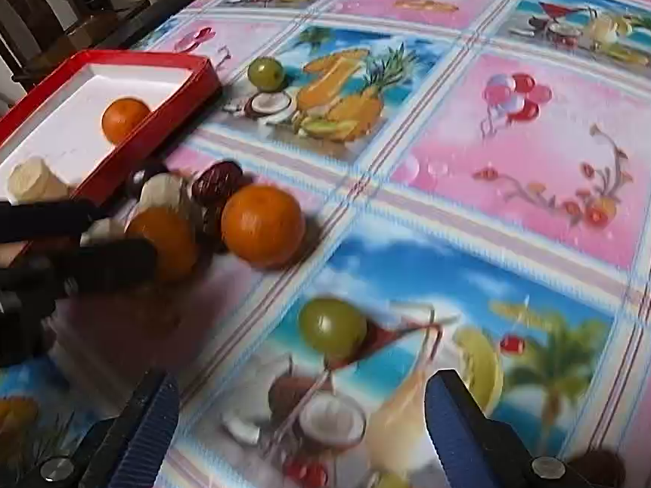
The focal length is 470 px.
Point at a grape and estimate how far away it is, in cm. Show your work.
Position in the image: (331, 327)
Edge pixels: (304, 303), (359, 349)
Apparent size = √((359 - 304)² + (349 - 303)²) = 72 px
True size ≈ 2.7 cm
Distance from the camera = focal length × true size / apparent size = 470 × 2.7 / 72 = 17.6 cm
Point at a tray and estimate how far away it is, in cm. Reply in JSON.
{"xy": [129, 167], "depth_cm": 27.1}
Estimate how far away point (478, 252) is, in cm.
18.9
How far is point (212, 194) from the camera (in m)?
0.236
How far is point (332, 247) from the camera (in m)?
0.211
